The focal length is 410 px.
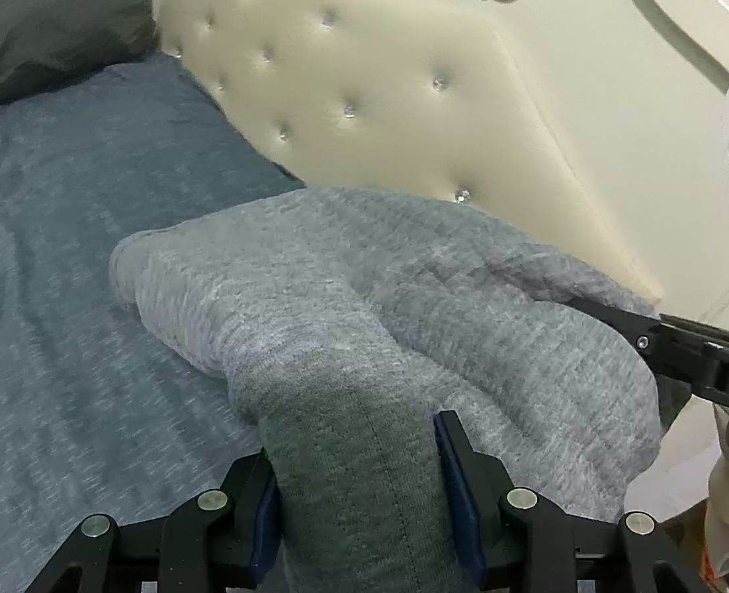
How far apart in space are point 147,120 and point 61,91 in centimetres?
22.8

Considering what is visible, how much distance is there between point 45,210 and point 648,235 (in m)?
0.707

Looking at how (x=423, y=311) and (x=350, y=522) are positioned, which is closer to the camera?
(x=350, y=522)

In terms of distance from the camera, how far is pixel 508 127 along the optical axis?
0.397 metres

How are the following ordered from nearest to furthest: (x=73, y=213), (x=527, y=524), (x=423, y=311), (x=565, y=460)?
1. (x=527, y=524)
2. (x=565, y=460)
3. (x=423, y=311)
4. (x=73, y=213)

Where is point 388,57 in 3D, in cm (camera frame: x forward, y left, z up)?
(44.5, -2.9, 29.7)

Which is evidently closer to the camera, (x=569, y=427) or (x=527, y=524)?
(x=527, y=524)

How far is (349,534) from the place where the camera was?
7.5 cm

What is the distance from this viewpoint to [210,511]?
2.57 inches

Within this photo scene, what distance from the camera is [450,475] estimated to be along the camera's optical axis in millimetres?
82

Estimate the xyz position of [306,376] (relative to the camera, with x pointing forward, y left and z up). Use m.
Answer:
(0.093, 0.013, -0.018)

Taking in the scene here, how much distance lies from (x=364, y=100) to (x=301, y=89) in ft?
0.377

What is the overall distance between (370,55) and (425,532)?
523 millimetres

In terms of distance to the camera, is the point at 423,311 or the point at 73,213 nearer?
the point at 423,311

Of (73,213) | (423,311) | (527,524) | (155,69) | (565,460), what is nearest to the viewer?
(527,524)

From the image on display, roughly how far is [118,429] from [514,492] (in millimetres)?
332

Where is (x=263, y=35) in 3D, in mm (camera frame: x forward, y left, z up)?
(541, 161, 417)

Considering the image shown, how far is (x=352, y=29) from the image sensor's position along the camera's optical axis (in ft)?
1.497

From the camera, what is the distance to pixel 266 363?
0.316 feet

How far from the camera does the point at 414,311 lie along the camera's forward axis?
0.134m

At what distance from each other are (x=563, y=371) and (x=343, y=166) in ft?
1.604

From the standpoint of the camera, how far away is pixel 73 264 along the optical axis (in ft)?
1.214

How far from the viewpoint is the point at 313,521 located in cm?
7.7
